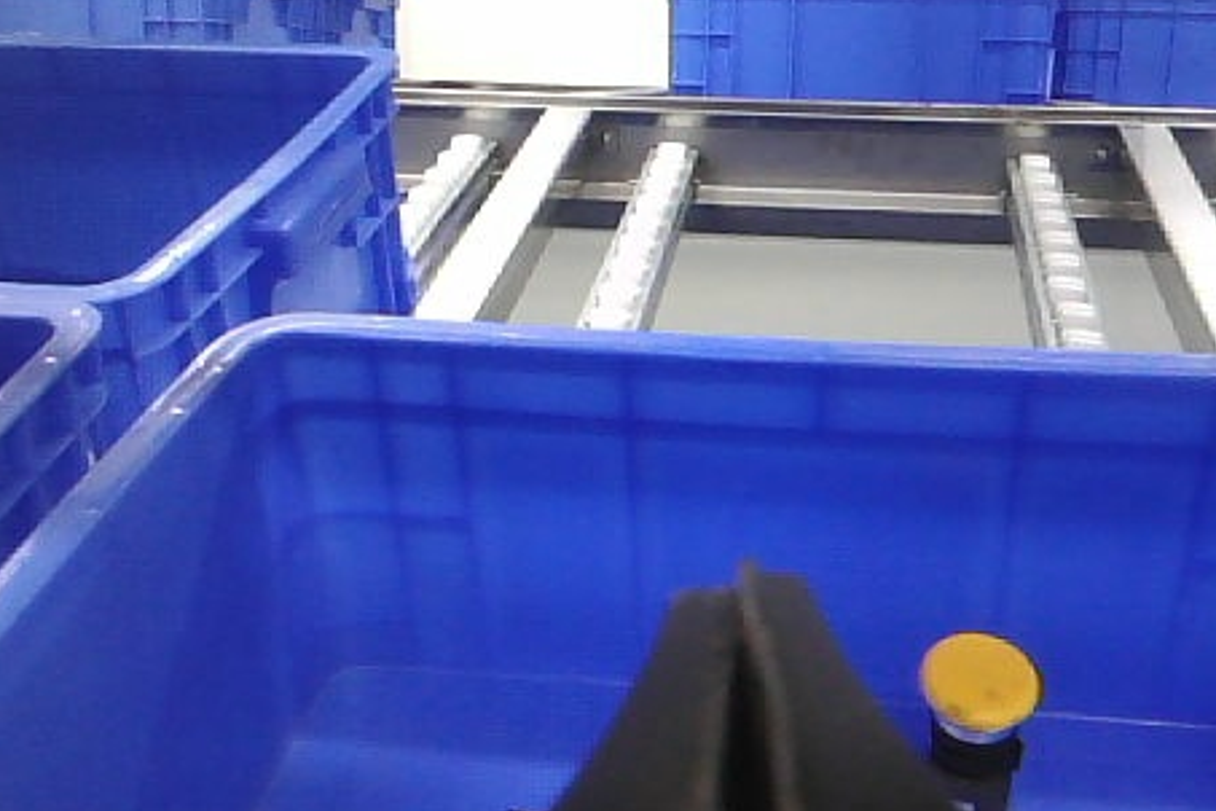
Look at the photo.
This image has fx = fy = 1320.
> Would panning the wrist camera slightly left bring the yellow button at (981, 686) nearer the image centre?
no
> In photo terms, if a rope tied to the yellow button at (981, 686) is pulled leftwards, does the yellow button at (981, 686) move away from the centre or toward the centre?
toward the centre
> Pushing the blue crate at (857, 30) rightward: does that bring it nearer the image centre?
no
